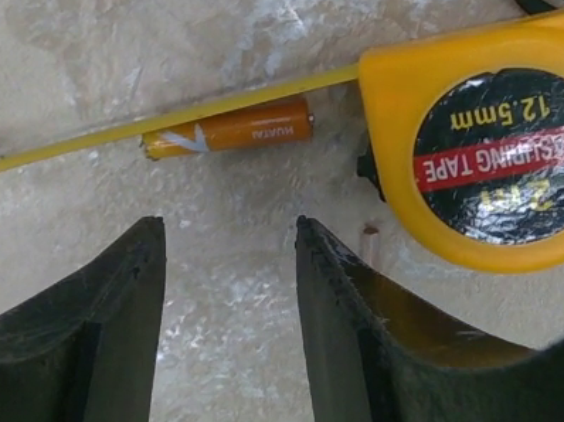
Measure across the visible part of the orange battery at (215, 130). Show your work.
Real size ≈ 4.4 cm
Edge pixels: (141, 141), (312, 116)
Apparent size = √((312 − 141)² + (141 − 116)²) = 173 px
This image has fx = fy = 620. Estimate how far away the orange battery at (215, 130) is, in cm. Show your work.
Distance = focal length × real size / apparent size = 620 × 4.4 / 173 = 15.8 cm
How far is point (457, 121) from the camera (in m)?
0.13
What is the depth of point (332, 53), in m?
0.15
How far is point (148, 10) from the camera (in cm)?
16.0
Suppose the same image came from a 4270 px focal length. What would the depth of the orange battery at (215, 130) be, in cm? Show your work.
Distance = focal length × real size / apparent size = 4270 × 4.4 / 173 = 108.6 cm
